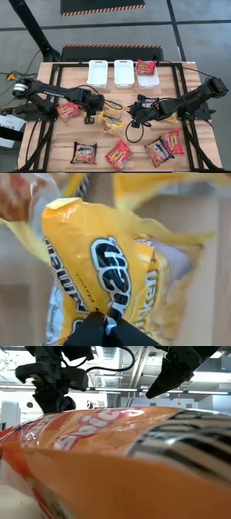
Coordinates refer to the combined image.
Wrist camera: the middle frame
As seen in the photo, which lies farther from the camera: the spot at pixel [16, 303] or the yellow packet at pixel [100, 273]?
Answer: the spot at pixel [16, 303]
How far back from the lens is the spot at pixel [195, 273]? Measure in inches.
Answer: 7.7 in
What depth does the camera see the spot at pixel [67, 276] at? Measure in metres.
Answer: 0.106 m
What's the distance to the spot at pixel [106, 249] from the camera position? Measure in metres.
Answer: 0.104 m
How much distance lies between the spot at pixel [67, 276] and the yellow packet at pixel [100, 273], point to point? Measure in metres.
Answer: 0.014 m
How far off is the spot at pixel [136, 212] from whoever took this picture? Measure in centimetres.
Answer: 18.2 cm
